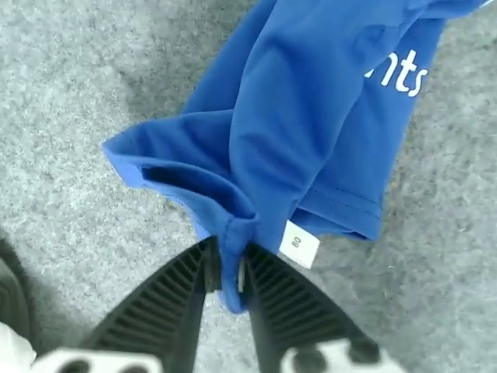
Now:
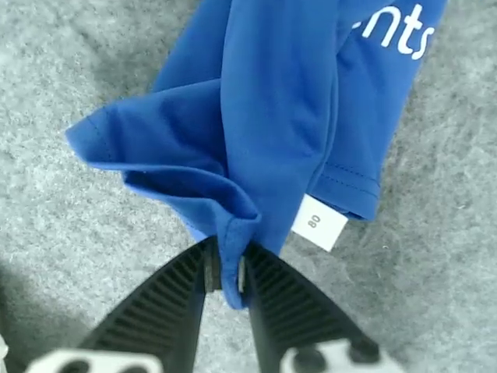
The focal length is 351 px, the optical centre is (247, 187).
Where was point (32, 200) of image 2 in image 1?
[66, 216]
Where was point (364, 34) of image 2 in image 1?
[367, 75]
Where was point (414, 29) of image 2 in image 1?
[410, 70]
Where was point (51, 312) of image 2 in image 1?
[75, 323]
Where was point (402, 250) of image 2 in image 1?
[407, 271]
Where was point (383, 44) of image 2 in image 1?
[383, 83]
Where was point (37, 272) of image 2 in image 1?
[66, 284]
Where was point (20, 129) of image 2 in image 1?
[61, 153]
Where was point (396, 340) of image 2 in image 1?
[404, 360]
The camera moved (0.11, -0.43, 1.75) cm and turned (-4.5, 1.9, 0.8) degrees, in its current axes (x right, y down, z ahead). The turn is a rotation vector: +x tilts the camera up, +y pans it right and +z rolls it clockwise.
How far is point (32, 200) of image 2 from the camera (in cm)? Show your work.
In image 1: (66, 216)
Lens distortion: small
With the camera's turn undone = (66, 216) rotated by (4.5, -1.9, -0.8) degrees = (52, 191)
Parallax in x = 52 - 32 = 20 px
Pixels from centre = 52 - 247 = -195 px
Depth = (focal length · move right - pixels from centre · move ahead) / parallax = (351 · 0.11 - (-195) · 1.75) / 20 = (38.61 - (-341.25)) / 20 = 379.86 / 20 = 19.0 cm
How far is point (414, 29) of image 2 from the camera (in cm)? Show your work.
In image 1: (410, 70)
Lens distortion: small
With the camera's turn undone = (410, 70) rotated by (4.5, -1.9, -0.8) degrees = (399, 38)
Parallax in x = 399 - 414 = -15 px
Pixels from centre = 399 - 247 = 152 px
Depth = (focal length · move right - pixels from centre · move ahead) / parallax = (351 · 0.11 - 152 · 1.75) / (-15) = (38.61 - 266) / (-15) = -227.39 / (-15) = 15.2 cm
